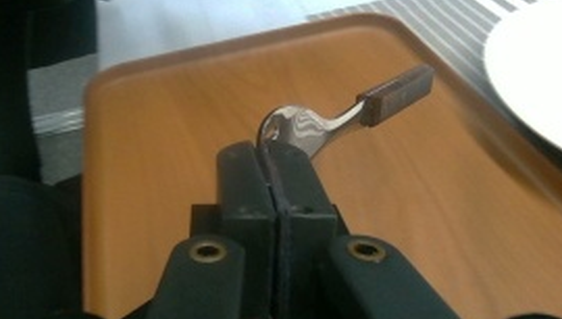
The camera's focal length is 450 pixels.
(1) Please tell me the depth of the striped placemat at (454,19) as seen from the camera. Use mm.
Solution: 411 millimetres
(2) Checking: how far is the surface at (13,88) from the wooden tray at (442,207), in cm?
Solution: 40.4 centimetres
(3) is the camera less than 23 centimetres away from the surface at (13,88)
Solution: No
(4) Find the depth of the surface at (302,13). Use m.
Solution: 0.433 metres
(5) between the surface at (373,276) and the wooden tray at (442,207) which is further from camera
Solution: The wooden tray at (442,207)
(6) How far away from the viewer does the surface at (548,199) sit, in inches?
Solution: 10.7 inches
